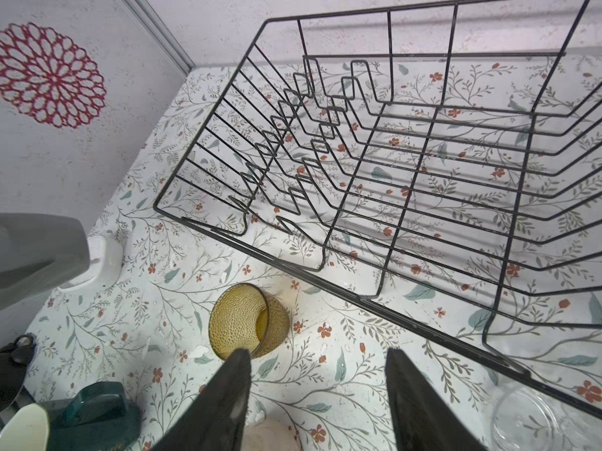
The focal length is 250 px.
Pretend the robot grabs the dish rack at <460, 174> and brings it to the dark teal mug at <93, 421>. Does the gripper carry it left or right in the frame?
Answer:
left
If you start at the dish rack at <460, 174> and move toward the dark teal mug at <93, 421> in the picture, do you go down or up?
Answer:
down
